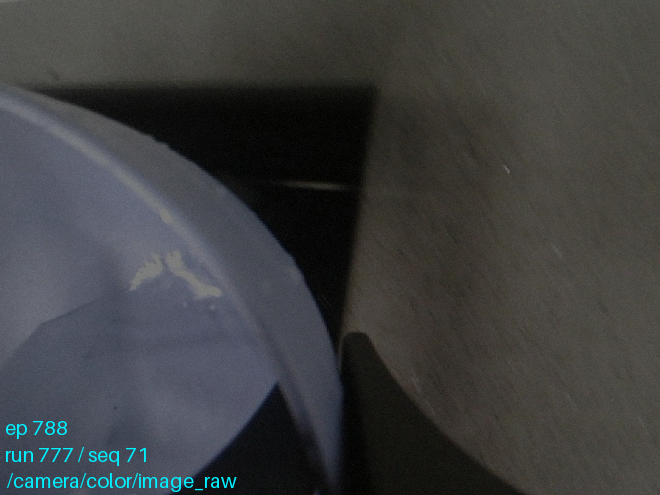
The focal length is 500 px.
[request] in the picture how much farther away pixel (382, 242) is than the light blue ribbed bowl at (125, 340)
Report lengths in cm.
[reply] ~20.3 cm
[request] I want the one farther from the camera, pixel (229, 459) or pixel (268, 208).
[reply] pixel (268, 208)
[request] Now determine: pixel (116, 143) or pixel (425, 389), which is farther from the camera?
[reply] pixel (425, 389)
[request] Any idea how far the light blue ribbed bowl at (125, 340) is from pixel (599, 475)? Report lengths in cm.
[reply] ~26.2 cm
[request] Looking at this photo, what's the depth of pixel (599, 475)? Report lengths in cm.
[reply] ~27.7 cm
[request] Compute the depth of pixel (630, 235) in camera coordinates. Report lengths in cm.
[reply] ~30.0 cm
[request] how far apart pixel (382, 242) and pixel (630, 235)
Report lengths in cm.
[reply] ~15.1 cm
